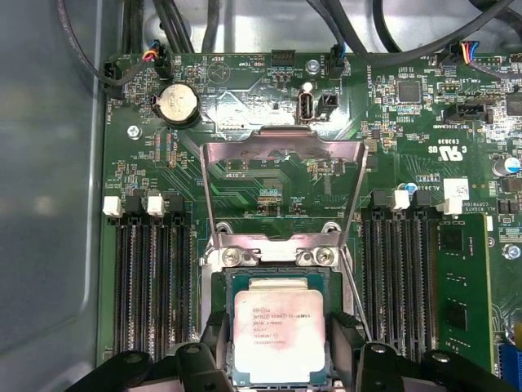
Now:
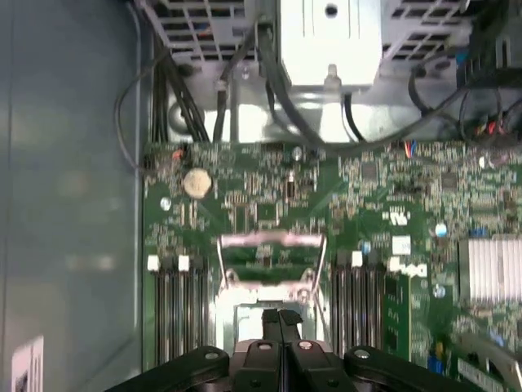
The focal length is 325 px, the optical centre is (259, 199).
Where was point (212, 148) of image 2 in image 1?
[199, 60]
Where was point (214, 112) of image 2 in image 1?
[203, 26]
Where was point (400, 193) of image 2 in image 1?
[451, 119]
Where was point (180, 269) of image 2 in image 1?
[150, 212]
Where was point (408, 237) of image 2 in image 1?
[464, 178]
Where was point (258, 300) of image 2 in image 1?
[261, 262]
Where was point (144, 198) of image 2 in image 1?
[106, 126]
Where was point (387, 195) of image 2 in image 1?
[434, 123]
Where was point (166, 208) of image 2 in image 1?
[135, 137]
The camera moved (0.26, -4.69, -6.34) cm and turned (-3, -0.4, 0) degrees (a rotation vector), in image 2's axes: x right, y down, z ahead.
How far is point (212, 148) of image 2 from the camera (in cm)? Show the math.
In image 1: (199, 60)
Lens distortion: small
Corrected for the turn = (199, 60) rotated by (3, 0.4, 0) degrees = (200, 40)
Disparity in y = 40 - 148 = -108 px
Pixels from centre = 40 - 199 = -159 px
Depth = (focal length * move down - pixels from centre * move ahead) / disparity = (325 * (-4.69) - (-159) * (-6.34)) / (-108) = (-1524.25 - 1008.06) / (-108) = -2532.31 / (-108) = 23.4 cm
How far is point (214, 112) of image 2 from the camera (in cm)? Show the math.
In image 1: (203, 26)
Lens distortion: small
Corrected for the turn = (203, 26) rotated by (3, 0.4, 0) degrees = (204, 4)
Disparity in y = 4 - 112 = -108 px
Pixels from centre = 4 - 199 = -195 px
Depth = (focal length * move down - pixels from centre * move ahead) / disparity = (325 * (-4.69) - (-195) * (-6.34)) / (-108) = (-1524.25 - 1236.3) / (-108) = -2760.55 / (-108) = 25.6 cm
